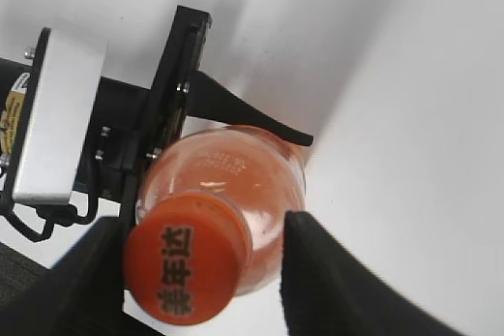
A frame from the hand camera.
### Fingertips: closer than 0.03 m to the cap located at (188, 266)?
yep

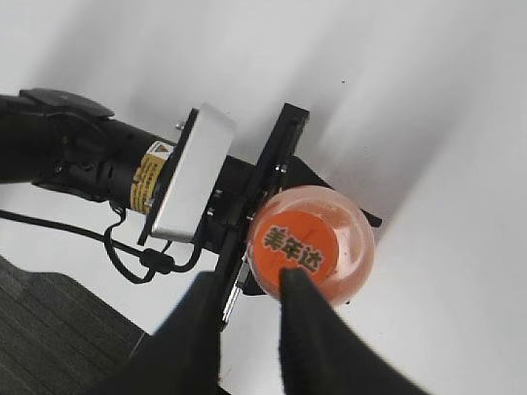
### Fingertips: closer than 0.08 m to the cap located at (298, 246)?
yep

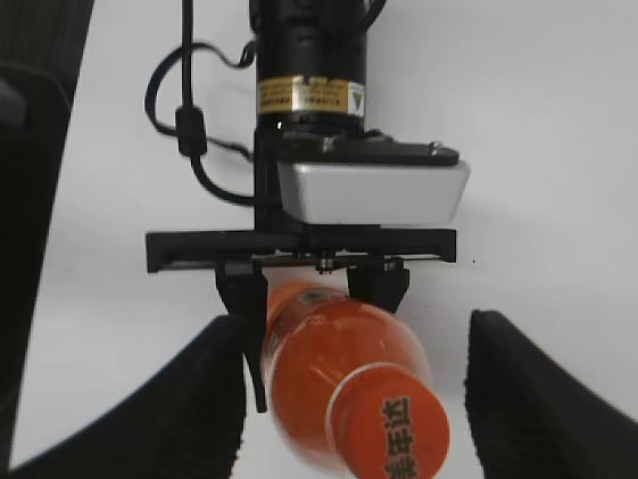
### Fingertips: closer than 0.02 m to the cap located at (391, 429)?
nope

